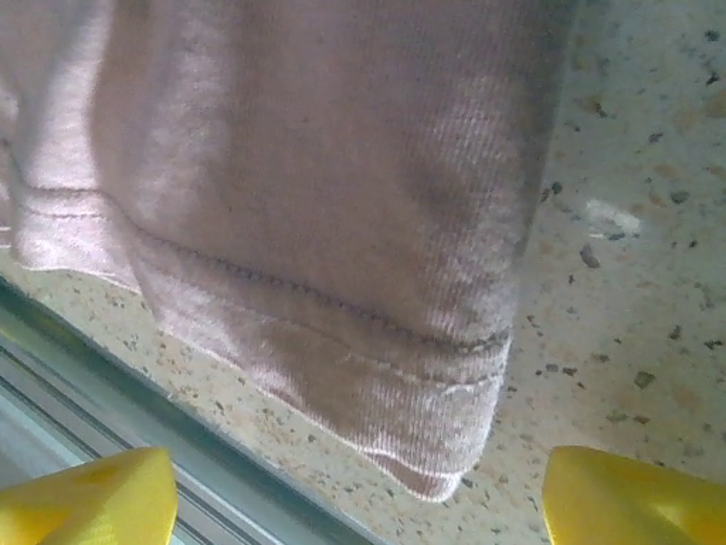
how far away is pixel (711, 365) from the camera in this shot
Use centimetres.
8.2
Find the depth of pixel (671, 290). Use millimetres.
79
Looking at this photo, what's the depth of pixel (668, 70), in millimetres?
67
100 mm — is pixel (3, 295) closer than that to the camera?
no
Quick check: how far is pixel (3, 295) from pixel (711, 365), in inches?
9.8
